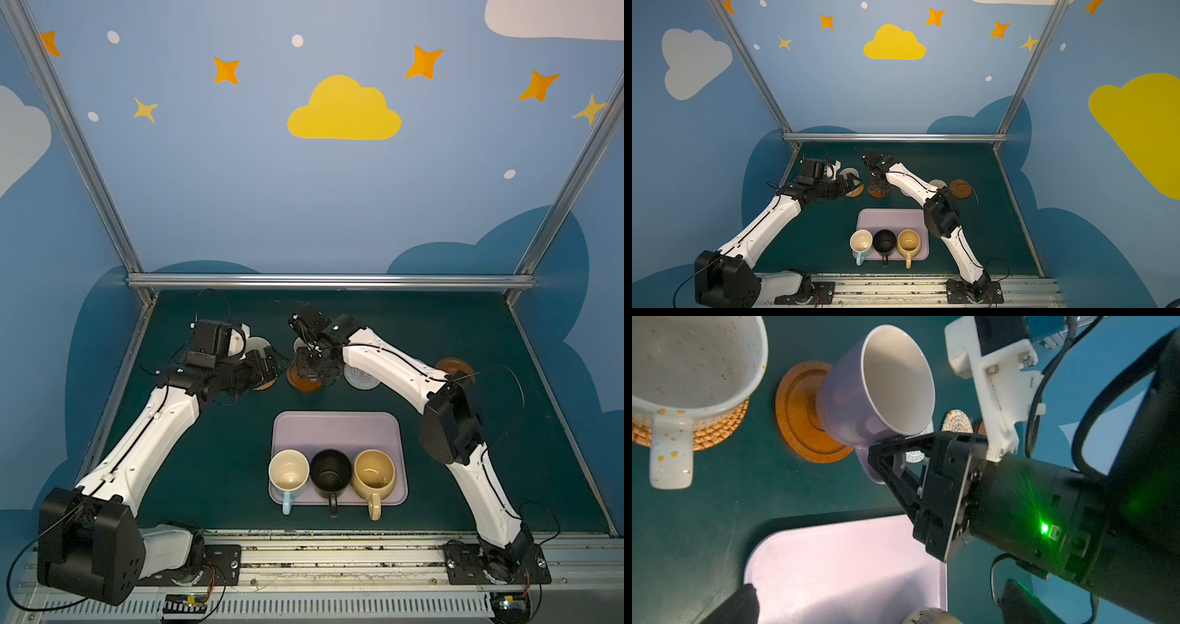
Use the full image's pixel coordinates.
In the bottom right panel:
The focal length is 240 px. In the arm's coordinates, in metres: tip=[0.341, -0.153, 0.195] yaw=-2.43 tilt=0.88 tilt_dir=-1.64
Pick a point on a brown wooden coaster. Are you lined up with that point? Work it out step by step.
Brown wooden coaster: at (798, 423)
Where the gripper would land if lowered straight down: (751, 523)
Error right in the picture ~ 0.038 m
Error up in the picture ~ 0.094 m
Picture right, in the arm's axes = (cos(yaw), sin(yaw)) = (cos(-2.43), sin(-2.43)) = (-0.757, -0.653)
Picture up, in the arm's axes = (-sin(yaw), cos(yaw)) = (0.653, -0.757)
Move = error right * picture right + error up * picture up = 0.038 * (-0.757, -0.653) + 0.094 * (0.653, -0.757) = (0.033, -0.096) m
Target = tip + move = (0.341, -0.153) + (0.033, -0.096) = (0.374, -0.249) m
Length of the move = sqrt(0.033**2 + (-0.096)**2) = 0.102 m
Lined up (within 0.02 m)? 0.102 >= 0.02, so no
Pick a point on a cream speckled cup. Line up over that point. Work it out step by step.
Cream speckled cup: at (647, 324)
Where the gripper would land if lowered straight down: (751, 523)
Error right in the picture ~ -0.083 m
Error up in the picture ~ 0.147 m
Picture right, in the arm's axes = (cos(yaw), sin(yaw)) = (cos(-2.43), sin(-2.43)) = (-0.757, -0.653)
Picture up, in the arm's axes = (-sin(yaw), cos(yaw)) = (0.653, -0.757)
Move = error right * picture right + error up * picture up = -0.083 * (-0.757, -0.653) + 0.147 * (0.653, -0.757) = (0.159, -0.057) m
Target = tip + move = (0.341, -0.153) + (0.159, -0.057) = (0.500, -0.210) m
Length of the move = sqrt(0.159**2 + (-0.057)**2) = 0.169 m
Lined up before the move (within 0.02 m)? 0.169 >= 0.02, so no
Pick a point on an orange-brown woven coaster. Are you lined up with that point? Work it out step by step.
Orange-brown woven coaster: at (715, 432)
Where the gripper would land if lowered straight down: (751, 523)
Error right in the picture ~ -0.035 m
Error up in the picture ~ 0.076 m
Picture right, in the arm's axes = (cos(yaw), sin(yaw)) = (cos(-2.43), sin(-2.43)) = (-0.757, -0.653)
Picture up, in the arm's axes = (-sin(yaw), cos(yaw)) = (0.653, -0.757)
Move = error right * picture right + error up * picture up = -0.035 * (-0.757, -0.653) + 0.076 * (0.653, -0.757) = (0.076, -0.035) m
Target = tip + move = (0.341, -0.153) + (0.076, -0.035) = (0.417, -0.188) m
Length of the move = sqrt(0.076**2 + (-0.035)**2) = 0.084 m
Lined up (within 0.02 m)? 0.084 >= 0.02, so no
